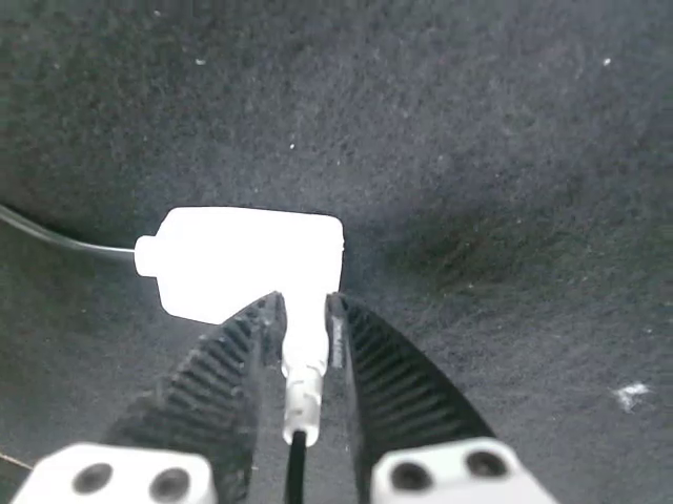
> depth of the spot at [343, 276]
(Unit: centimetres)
About 14.3 cm from the camera.
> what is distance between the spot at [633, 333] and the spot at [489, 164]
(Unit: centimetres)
Around 7.6 cm, point to point.
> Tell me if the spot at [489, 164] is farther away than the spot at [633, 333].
No.
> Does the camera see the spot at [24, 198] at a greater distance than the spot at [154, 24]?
Yes.
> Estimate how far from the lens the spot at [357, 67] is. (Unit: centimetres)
It's 11.0 cm away.
